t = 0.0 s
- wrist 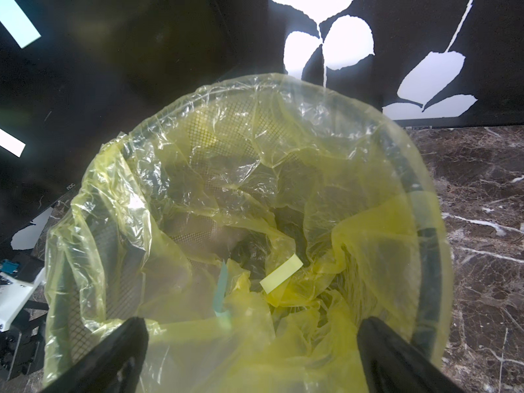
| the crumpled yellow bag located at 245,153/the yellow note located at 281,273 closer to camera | the crumpled yellow bag |
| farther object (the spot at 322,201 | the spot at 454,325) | the spot at 454,325 |
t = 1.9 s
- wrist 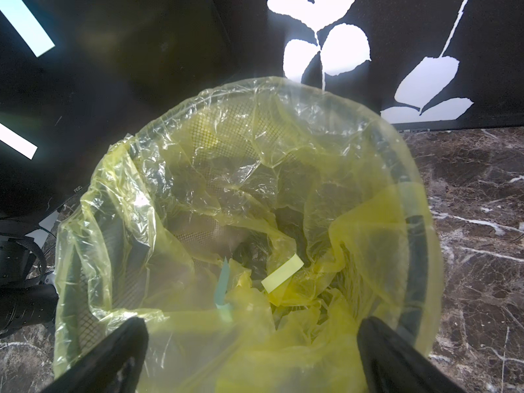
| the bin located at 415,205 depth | 0.117 metres |
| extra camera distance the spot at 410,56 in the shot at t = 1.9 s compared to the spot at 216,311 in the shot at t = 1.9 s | 0.187 metres |
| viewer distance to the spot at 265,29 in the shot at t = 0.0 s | 0.354 metres |
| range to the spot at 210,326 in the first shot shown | 0.162 metres |
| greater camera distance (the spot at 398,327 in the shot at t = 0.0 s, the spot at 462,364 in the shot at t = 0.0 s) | the spot at 462,364 in the shot at t = 0.0 s |
